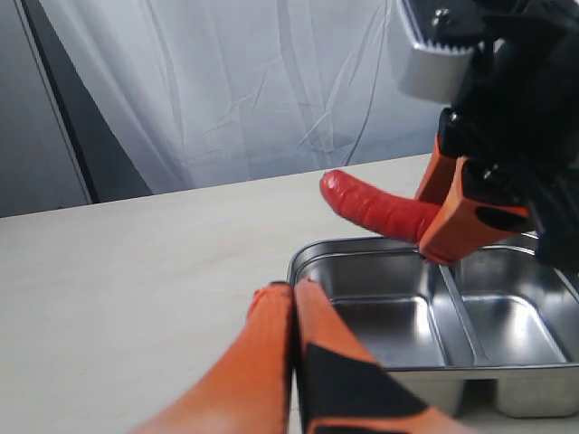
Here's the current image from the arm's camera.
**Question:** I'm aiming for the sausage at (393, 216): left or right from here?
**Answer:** right

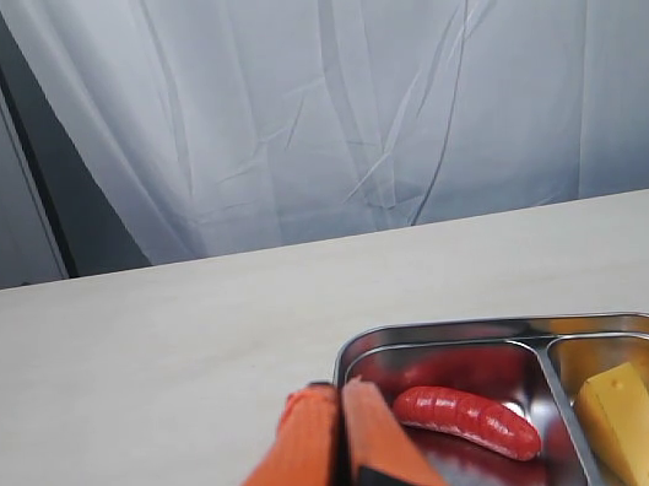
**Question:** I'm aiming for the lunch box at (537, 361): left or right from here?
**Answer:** right

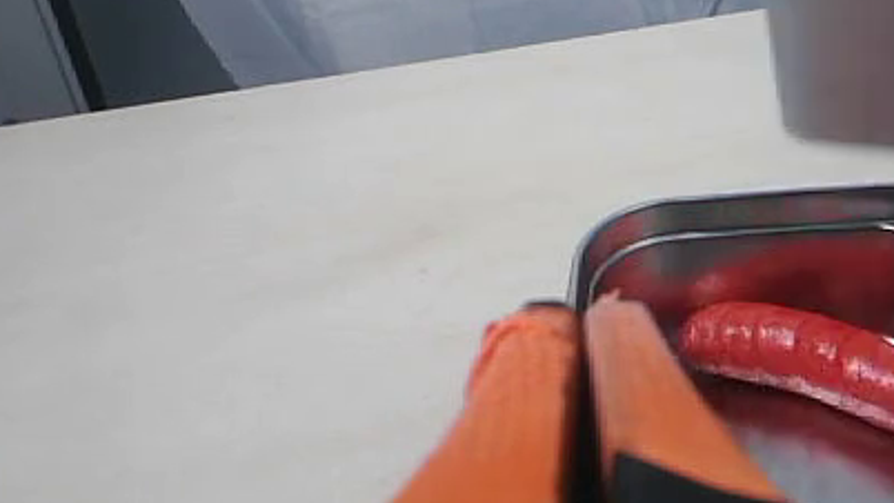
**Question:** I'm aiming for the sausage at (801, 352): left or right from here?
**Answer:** right

